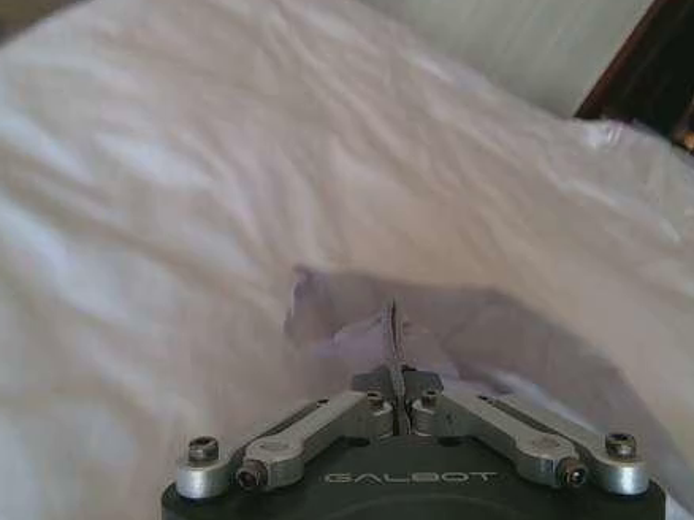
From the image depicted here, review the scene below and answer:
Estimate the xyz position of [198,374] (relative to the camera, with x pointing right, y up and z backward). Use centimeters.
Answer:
(-7.6, -5.9, -32.6)

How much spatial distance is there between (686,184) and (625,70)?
2478mm

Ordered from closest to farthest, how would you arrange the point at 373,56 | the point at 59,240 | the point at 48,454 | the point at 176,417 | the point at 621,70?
the point at 48,454, the point at 176,417, the point at 59,240, the point at 373,56, the point at 621,70

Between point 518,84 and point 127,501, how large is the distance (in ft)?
12.144

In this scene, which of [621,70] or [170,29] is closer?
[170,29]

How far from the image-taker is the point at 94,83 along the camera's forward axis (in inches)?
20.42

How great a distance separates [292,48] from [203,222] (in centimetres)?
55.8

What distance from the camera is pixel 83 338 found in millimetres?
306

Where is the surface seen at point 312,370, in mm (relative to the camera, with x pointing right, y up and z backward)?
(-20, -65, -372)

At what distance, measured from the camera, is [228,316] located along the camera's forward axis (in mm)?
376

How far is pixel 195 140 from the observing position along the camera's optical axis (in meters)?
0.516

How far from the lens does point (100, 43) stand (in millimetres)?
590

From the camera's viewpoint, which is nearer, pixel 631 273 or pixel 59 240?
pixel 59 240

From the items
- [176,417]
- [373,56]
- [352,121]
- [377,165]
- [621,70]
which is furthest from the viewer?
[621,70]

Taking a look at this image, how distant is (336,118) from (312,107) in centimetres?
3.1

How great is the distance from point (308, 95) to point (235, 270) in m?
0.396

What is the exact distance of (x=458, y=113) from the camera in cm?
106.7

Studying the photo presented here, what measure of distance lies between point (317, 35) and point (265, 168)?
2.001ft

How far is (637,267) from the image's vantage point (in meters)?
0.853

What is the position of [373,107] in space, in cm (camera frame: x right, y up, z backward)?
(3.6, 20.8, -84.2)

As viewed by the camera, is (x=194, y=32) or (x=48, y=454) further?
(x=194, y=32)

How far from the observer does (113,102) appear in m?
0.509

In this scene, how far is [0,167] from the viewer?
380 mm
